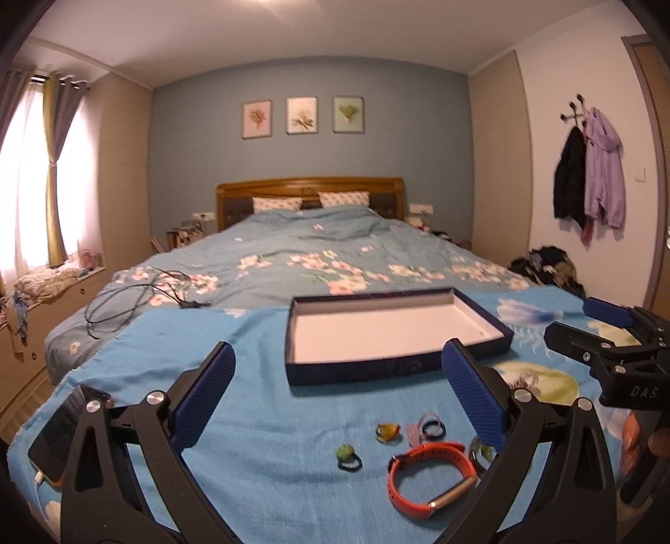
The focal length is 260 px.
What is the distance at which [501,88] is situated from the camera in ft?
5.188

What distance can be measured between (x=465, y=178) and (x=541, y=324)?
8.337 feet

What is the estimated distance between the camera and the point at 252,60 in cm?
187.5

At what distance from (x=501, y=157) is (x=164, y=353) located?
2.648m

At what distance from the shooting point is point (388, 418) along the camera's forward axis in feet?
0.692

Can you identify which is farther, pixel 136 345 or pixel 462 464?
pixel 136 345

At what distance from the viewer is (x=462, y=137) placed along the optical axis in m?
2.273

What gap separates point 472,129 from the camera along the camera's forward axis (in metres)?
2.245

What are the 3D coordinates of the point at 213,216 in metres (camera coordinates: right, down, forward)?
(-1.255, -0.539, 2.347)

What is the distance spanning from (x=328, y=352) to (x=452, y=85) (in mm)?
3054

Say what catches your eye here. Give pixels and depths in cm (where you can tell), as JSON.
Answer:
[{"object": "phone", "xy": [63, 435]}, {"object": "orange wristband", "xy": [431, 473], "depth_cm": 14.4}, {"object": "shallow dark-blue box", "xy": [398, 368], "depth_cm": 26.5}, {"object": "amber ring", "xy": [387, 431]}, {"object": "green-stone ring", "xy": [348, 456]}]

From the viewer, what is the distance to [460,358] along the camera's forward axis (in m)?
0.091

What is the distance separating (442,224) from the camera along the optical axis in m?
2.540

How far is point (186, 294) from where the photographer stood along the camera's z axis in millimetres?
750

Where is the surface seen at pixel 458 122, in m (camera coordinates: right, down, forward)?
(1.295, -1.578, 2.226)

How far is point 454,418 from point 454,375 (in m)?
0.156

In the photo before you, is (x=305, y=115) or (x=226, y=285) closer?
(x=226, y=285)

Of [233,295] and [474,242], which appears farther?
[474,242]
